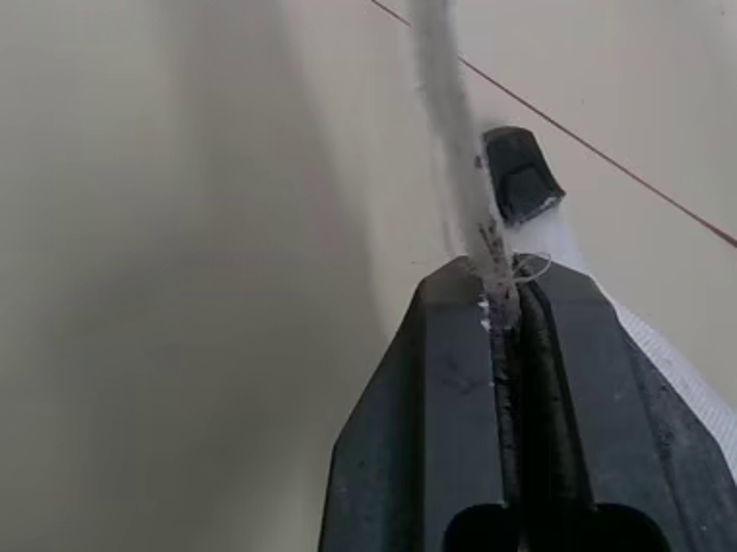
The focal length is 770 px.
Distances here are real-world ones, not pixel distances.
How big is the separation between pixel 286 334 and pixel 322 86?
0.040 m

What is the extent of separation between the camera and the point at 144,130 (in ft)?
0.290

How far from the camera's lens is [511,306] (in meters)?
0.081

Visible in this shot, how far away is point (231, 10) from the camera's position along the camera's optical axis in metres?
0.103

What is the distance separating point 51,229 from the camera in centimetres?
7.8

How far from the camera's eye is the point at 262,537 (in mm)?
81

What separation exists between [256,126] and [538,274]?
0.041 metres

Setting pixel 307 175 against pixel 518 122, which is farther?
pixel 518 122

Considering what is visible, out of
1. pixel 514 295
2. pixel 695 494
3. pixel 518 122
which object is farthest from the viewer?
pixel 518 122

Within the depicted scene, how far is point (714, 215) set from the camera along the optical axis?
216 mm

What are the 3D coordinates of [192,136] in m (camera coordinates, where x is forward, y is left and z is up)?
(0.092, 0.021, 0.017)

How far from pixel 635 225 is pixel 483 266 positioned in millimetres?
104

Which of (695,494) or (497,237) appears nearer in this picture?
(695,494)

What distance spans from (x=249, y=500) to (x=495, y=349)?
0.031 meters

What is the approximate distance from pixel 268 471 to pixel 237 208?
0.031 m

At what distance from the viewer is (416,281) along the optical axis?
0.108 metres

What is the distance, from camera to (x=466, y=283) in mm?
83

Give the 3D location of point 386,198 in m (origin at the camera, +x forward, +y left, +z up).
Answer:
(0.110, -0.003, 0.011)

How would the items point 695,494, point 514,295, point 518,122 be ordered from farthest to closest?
point 518,122
point 514,295
point 695,494

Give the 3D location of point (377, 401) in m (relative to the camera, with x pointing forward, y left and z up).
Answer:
(0.069, -0.001, -0.011)

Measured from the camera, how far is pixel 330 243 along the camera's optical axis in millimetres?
99
